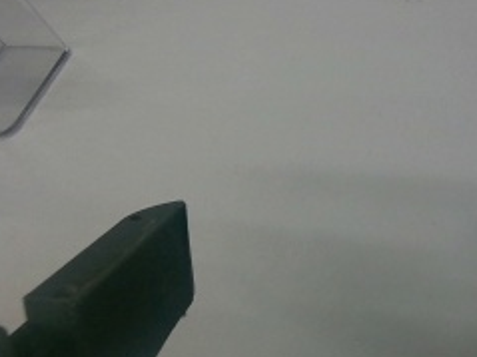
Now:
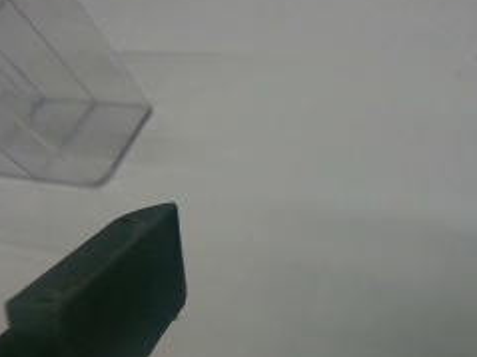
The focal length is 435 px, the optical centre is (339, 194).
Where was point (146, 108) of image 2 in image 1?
[63, 50]
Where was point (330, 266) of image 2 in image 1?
[257, 209]
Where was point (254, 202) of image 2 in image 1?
[177, 145]
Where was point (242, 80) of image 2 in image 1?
[170, 17]
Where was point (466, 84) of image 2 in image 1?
[413, 11]
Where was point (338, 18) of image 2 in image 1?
out of view
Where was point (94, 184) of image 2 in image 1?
[0, 134]
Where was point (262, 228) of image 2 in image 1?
[185, 172]
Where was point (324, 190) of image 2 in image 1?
[254, 129]
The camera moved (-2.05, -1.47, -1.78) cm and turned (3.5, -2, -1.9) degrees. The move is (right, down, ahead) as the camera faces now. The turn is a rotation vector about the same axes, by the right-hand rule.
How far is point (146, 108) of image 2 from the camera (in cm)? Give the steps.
In image 1: (63, 50)
Lens distortion: small
Without the rotation = (63, 50) rotated by (-3.5, 2, 1.9) degrees = (93, 73)
Shift in x = 93 - 146 = -53 px
Pixels from centre = 93 - 339 = -246 px
Depth = (focal length * move right - pixels from centre * move ahead) / shift = (435 * (-2.05) - (-246) * (-1.78)) / (-53) = (-891.75 - 437.88) / (-53) = -1329.63 / (-53) = 25.1 cm
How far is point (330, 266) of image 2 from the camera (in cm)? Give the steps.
In image 1: (257, 209)
Lens distortion: small
Without the rotation = (257, 209) rotated by (-3.5, 2, 1.9) degrees = (271, 233)
Shift in x = 271 - 330 = -59 px
Pixels from centre = 271 - 339 = -68 px
Depth = (focal length * move right - pixels from centre * move ahead) / shift = (435 * (-2.05) - (-68) * (-1.78)) / (-59) = (-891.75 - 121.04) / (-59) = -1012.79 / (-59) = 17.2 cm
